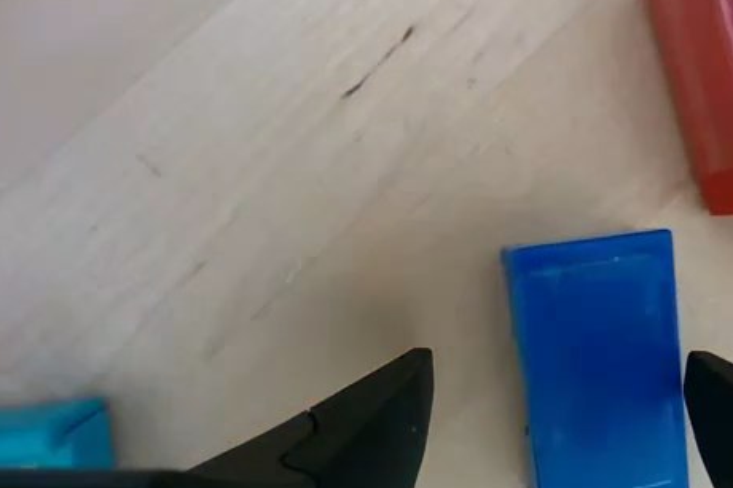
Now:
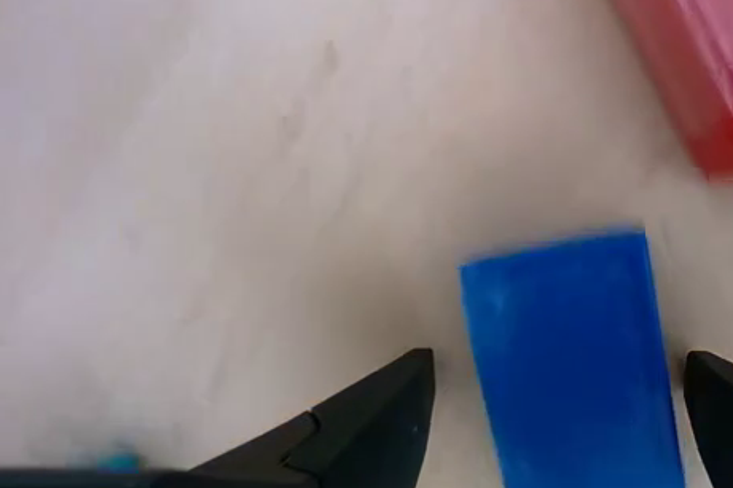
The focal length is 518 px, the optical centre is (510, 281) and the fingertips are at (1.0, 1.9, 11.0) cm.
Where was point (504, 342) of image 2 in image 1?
[545, 319]
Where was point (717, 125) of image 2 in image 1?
out of view
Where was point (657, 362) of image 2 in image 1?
[671, 354]
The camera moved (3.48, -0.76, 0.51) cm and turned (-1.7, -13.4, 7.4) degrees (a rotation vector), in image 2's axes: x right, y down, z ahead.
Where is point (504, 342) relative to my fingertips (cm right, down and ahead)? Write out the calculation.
In image 1: (545, 319)
Lens distortion: small
Without the rotation = (545, 319) rotated by (1.7, 13.4, -7.4) degrees = (674, 292)
Shift in x = 674 - 504 = 170 px
Pixels from centre = 674 - 510 = 164 px
Depth = (focal length * move right - pixels from centre * move ahead) / shift = (518 * 3.48 - 164 * 0.51) / 170 = (1802.64 - 83.64) / 170 = 1719 / 170 = 10.1 cm
Right of the camera = (x - centre x) * depth / focal length = (504 - 510) * 10.1 / 518 = -0.1 cm
Down from the camera = (y - centre y) * depth / focal length = (342 - 281) * 10.1 / 518 = 1.2 cm
Offset = (right, down, depth) - fingertips = (-0.1, 1.2, 10.1) - (1.0, 1.9, 11.0) = (-1.1, -0.7, -0.9) cm
Is that point where the fingertips would close? yes
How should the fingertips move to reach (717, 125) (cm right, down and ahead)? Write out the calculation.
In image 1: out of view, so can't triangulate
Depth ≈ 9.5 cm
Right of the camera = (x - centre x) * depth / focal length = (717 - 510) * 9.5 / 518 = 3.8 cm
Down from the camera = (y - centre y) * depth / focal length = (125 - 281) * 9.5 / 518 = -2.9 cm
Offset = (right, down, depth) - fingertips = (3.8, -2.9, 9.5) - (1.0, 1.9, 11.0) = (2.8, -4.8, -1.5) cm
Is that point where the fingertips would close? no
